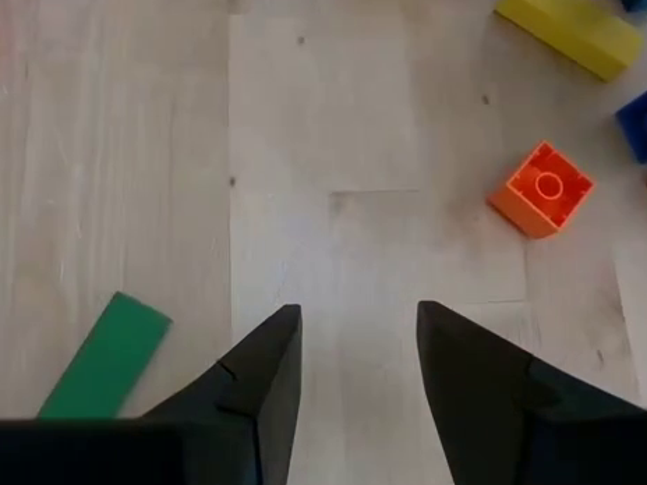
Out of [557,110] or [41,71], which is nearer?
[41,71]

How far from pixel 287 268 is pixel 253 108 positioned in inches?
3.22

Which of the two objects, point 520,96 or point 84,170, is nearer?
point 84,170

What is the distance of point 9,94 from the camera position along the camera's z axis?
0.21 meters

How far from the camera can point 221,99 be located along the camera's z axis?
0.729ft

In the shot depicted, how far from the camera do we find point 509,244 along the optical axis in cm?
22.4

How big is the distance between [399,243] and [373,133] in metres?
0.06

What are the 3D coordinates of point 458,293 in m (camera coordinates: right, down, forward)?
(0.063, 0.024, 0.215)

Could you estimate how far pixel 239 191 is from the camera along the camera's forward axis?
21.3cm

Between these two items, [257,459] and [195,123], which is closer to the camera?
[257,459]

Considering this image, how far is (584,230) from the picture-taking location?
0.758 ft

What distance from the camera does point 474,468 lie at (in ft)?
0.25

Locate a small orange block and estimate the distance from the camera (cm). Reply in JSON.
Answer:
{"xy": [543, 190], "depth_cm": 21.6}

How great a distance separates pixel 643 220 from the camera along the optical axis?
236mm

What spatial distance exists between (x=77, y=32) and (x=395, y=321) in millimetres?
209

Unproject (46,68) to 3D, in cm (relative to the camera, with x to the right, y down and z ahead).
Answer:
(-13.4, -8.4, 21.4)

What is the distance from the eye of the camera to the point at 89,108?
213 millimetres

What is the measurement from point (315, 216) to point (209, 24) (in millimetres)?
115

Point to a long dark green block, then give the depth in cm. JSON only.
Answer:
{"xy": [108, 358], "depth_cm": 17.6}
